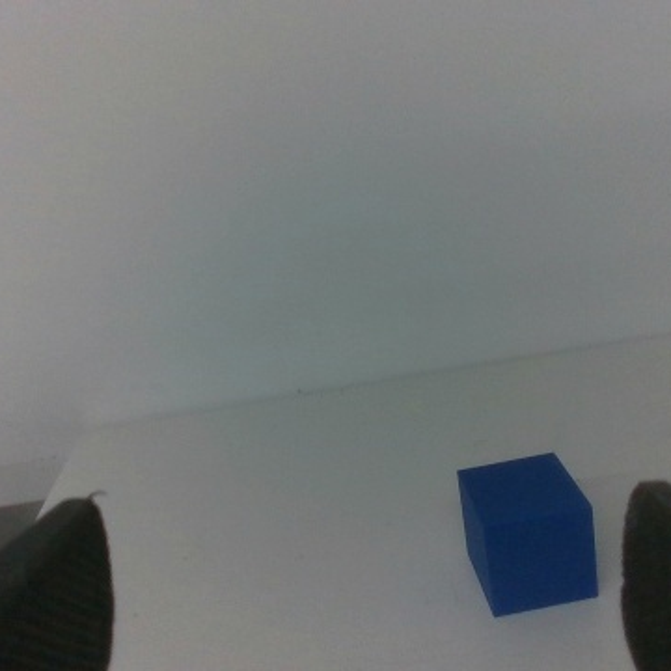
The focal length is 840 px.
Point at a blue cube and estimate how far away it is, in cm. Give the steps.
Location: (528, 509)
Endpoints: (516, 461), (543, 606)
Apparent size = √((543 − 516)² + (606 − 461)²) = 147 px
Real size ≈ 6.7 cm
Depth = focal length × real size ÷ apparent size = 840 × 6.7 ÷ 147 = 38.3 cm
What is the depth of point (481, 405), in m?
0.59
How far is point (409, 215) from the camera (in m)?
0.61
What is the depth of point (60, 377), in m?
0.64
